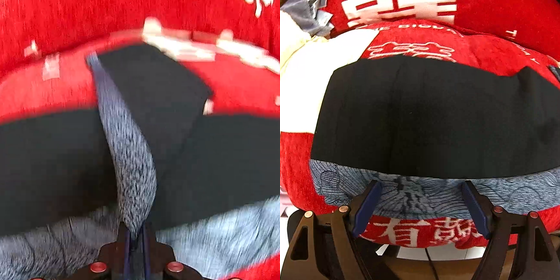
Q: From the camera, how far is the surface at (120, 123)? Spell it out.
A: eighteen centimetres
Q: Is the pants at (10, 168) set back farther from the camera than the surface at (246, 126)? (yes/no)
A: no
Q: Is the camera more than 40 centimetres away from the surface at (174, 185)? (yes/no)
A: no
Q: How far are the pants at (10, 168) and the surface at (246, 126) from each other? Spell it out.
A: twenty-six centimetres
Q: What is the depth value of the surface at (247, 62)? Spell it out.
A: thirty-eight centimetres
